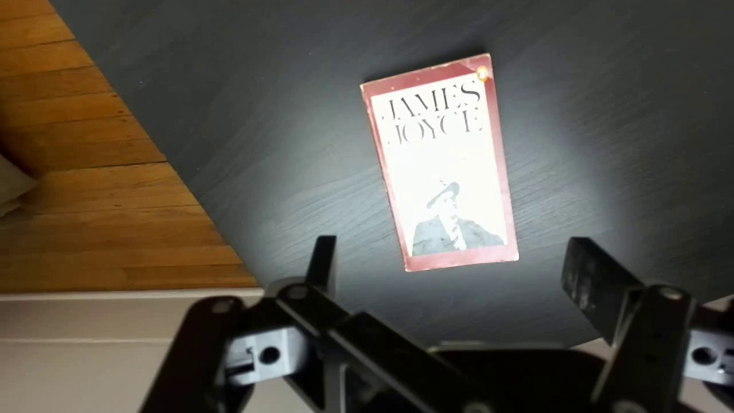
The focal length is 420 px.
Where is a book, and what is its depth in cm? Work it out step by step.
Pixel: (441, 167)
Edge pixels: (425, 68), (453, 266)
Span in pixels = √((453 − 425)² + (266 − 68)²) = 200 px
Real span ≈ 19.2 cm
Depth = focal length × real span ÷ span in pixels = 420 × 19.2 ÷ 200 = 40.3 cm
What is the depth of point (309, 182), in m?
0.41
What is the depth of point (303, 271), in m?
0.45
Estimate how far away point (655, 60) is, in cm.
32.6
